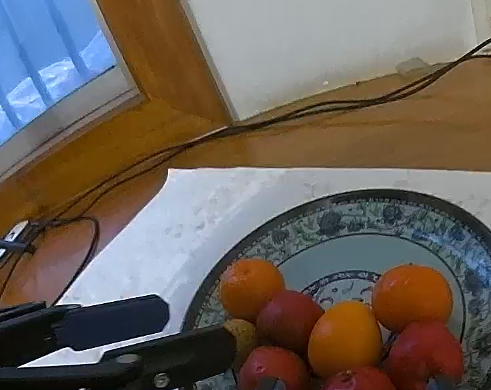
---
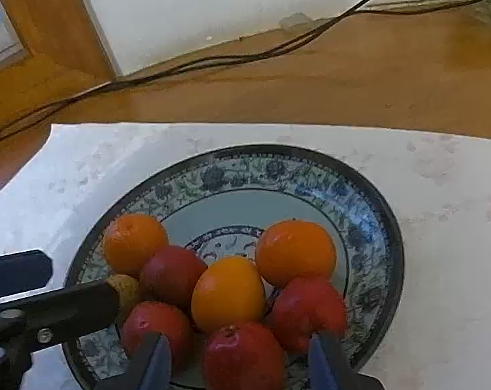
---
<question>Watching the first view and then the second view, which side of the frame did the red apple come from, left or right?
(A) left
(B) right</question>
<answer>B</answer>
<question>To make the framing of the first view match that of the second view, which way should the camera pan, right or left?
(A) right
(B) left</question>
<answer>A</answer>
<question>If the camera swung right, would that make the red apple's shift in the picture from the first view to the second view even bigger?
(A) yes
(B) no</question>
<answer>A</answer>
